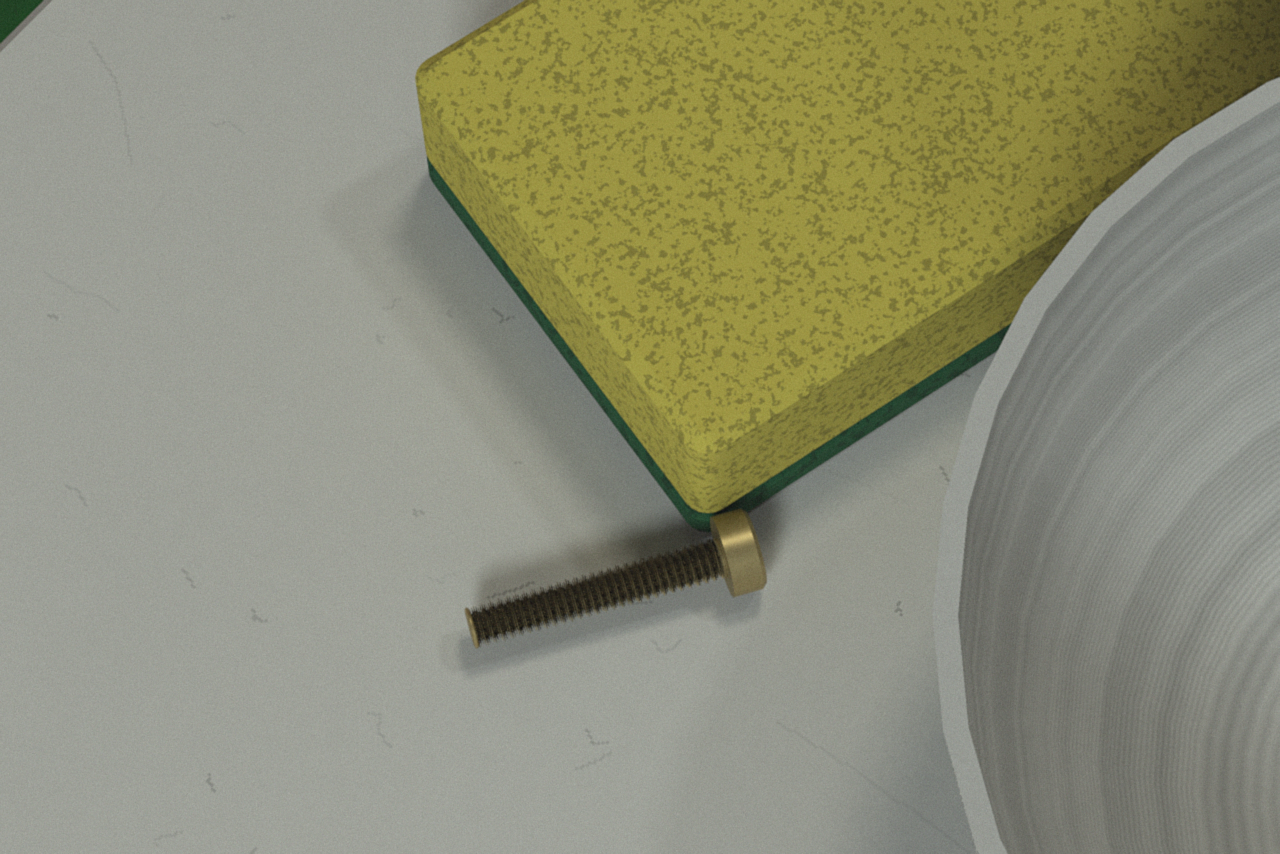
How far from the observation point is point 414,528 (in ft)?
1.87

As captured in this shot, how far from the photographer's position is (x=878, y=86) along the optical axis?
0.56 metres

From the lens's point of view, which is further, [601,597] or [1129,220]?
[601,597]

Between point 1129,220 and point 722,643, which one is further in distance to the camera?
point 722,643

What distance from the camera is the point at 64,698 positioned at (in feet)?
1.84

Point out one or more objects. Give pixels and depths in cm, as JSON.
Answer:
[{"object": "bolt", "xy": [637, 580], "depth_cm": 55.9}]

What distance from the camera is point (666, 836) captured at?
55.2 cm

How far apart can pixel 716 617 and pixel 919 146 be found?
7.0cm

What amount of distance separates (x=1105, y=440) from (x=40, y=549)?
148mm

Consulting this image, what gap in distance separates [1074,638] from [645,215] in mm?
81

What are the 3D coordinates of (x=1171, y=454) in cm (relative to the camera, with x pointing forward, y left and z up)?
(54.4, -7.0, -0.4)

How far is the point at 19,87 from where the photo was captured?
1.966 feet

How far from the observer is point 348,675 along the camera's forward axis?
1.843 feet

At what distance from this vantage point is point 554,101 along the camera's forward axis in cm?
56.2

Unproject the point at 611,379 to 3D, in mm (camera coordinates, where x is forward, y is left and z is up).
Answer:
(560, 4, 6)

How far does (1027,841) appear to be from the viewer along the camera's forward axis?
0.51m

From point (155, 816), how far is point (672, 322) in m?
0.10
